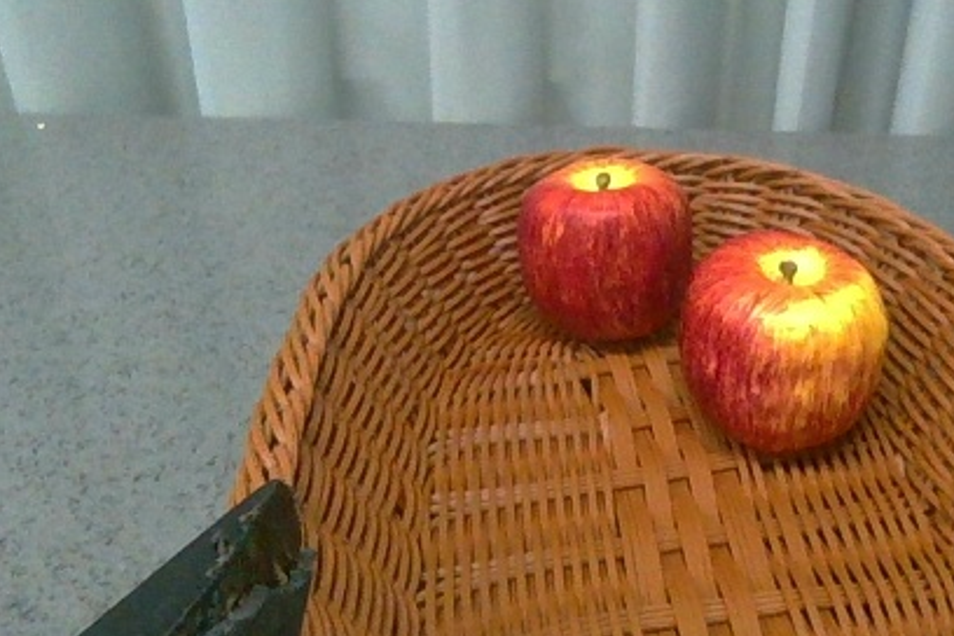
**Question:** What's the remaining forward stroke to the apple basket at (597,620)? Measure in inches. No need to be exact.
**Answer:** 4 inches

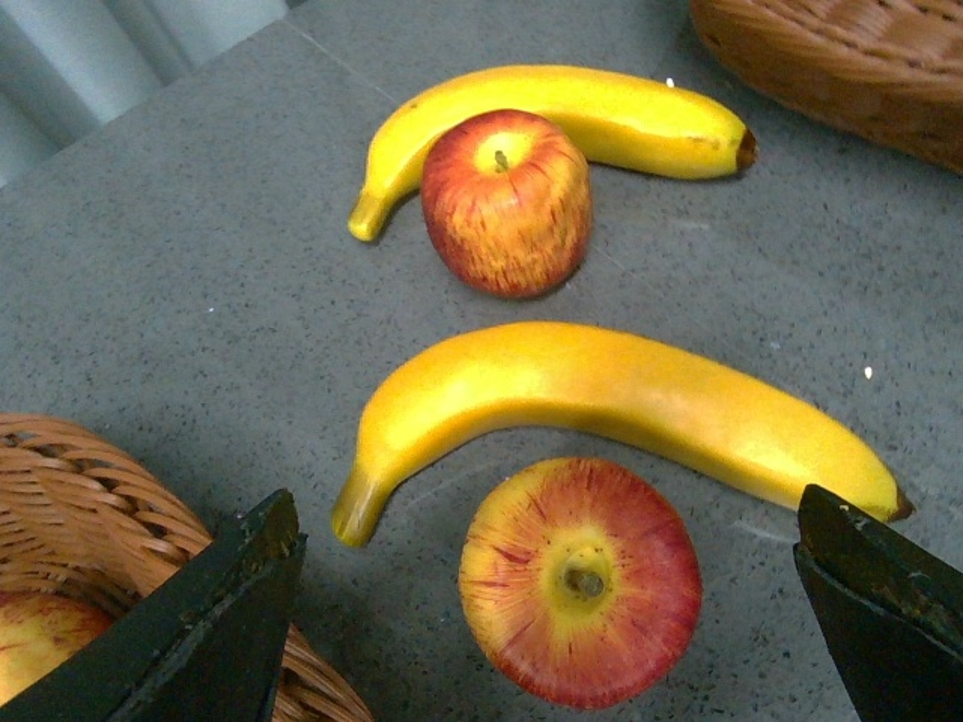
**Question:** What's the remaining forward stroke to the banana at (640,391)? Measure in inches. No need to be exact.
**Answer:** 4 inches

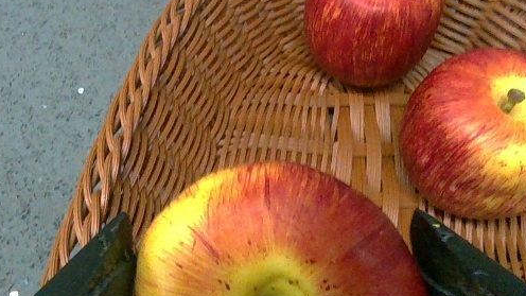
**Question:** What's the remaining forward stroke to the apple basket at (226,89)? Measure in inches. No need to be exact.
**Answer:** 6 inches

